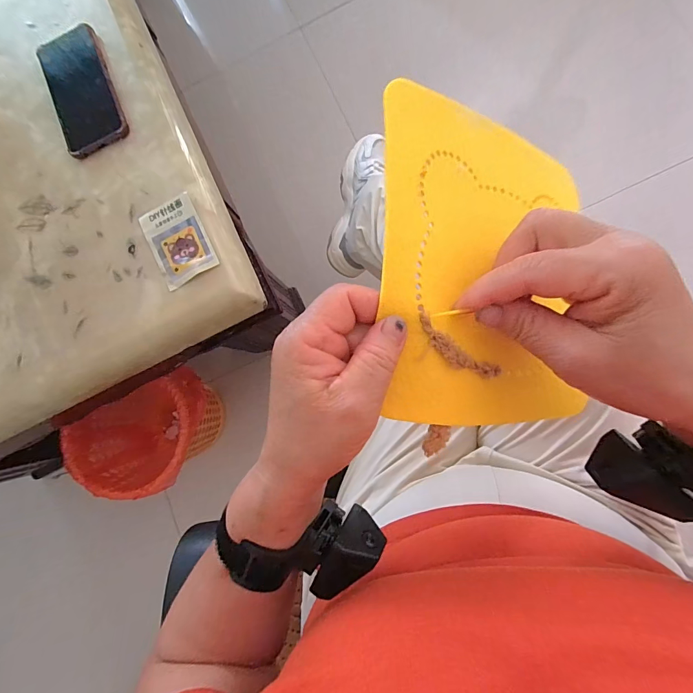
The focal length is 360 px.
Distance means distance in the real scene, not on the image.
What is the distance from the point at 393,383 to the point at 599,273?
0.106 metres

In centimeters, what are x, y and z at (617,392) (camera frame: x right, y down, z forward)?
(12.0, 2.1, 16.2)

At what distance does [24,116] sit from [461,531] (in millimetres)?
682

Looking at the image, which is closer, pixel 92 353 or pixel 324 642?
pixel 324 642

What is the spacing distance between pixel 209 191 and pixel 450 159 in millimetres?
334

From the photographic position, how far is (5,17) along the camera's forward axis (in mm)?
483

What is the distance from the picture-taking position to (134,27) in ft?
1.542

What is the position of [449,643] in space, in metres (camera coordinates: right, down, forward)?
(0.047, 0.136, 0.167)

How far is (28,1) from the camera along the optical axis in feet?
1.597

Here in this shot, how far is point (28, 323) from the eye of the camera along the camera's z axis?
431 mm

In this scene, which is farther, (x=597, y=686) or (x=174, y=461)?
(x=174, y=461)

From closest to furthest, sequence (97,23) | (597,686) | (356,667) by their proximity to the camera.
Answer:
(597,686), (356,667), (97,23)

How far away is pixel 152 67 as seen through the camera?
0.459 m

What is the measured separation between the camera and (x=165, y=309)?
40.3 centimetres

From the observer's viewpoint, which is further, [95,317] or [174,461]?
[174,461]

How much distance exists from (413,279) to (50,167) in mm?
519

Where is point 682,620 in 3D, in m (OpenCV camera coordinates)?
(0.146, 0.119, 0.158)

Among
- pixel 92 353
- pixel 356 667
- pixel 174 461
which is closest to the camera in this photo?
pixel 356 667

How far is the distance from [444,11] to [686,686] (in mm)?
1377

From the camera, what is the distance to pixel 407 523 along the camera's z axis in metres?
0.300

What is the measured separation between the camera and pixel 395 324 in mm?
184

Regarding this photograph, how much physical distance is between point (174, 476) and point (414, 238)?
0.660m

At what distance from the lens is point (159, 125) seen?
43.8 centimetres
